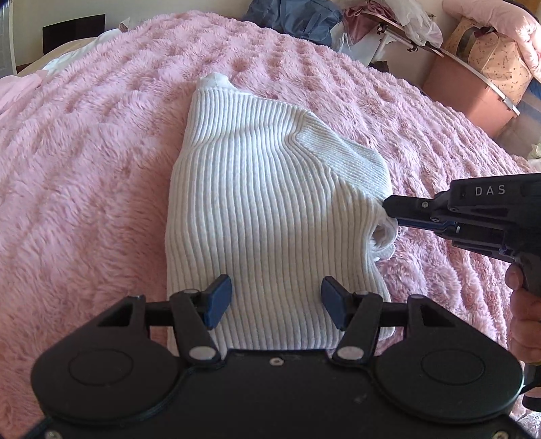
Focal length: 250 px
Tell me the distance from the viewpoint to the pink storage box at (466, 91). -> 0.989 m.
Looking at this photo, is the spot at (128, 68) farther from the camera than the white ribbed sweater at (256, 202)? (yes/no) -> Yes.
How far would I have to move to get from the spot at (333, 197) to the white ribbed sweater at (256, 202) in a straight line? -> 0.061 m.
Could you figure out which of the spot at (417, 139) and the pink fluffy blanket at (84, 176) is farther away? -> The spot at (417, 139).
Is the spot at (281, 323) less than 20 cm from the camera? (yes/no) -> Yes.
